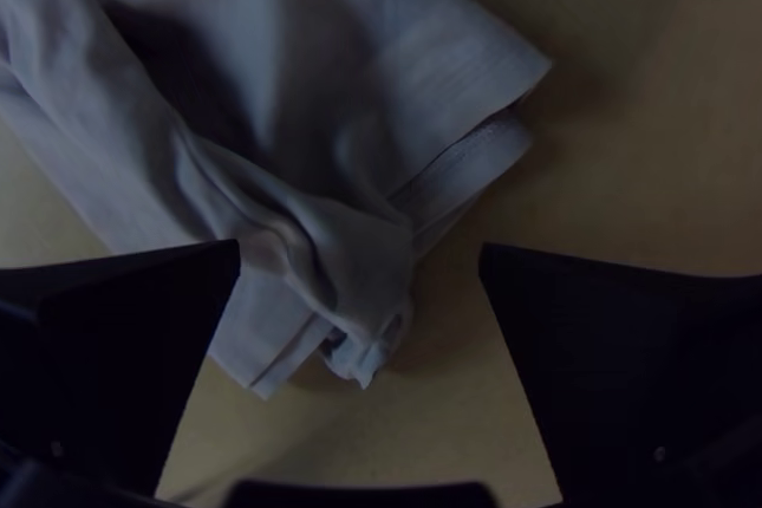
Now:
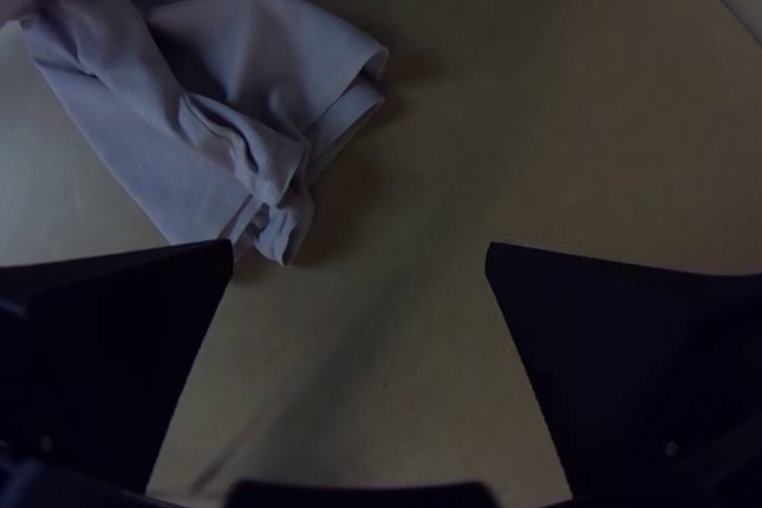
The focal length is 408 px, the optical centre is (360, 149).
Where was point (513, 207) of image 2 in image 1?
hidden
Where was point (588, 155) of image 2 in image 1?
[701, 251]
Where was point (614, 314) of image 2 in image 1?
on the gripper
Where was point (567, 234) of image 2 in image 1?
hidden
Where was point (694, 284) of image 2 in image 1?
on the gripper
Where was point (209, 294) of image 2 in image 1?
on the gripper
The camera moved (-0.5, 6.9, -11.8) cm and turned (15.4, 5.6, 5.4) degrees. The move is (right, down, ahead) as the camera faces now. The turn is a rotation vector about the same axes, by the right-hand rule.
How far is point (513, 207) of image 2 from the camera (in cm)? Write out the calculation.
Match in image 1: hidden, so can't triangulate
Depth ~ 25.7 cm
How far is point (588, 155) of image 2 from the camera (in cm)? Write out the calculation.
Match in image 1: (701, 251)
Lens distortion: too large to triangulate
Depth ~ 26.0 cm
